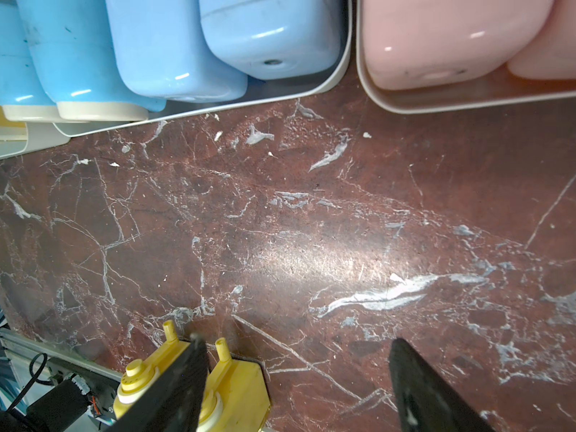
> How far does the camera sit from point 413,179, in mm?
159
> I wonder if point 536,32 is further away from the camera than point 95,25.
no
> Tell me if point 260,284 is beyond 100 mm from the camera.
yes
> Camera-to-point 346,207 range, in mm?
182
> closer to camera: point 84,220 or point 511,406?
point 511,406
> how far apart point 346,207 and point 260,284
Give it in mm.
112
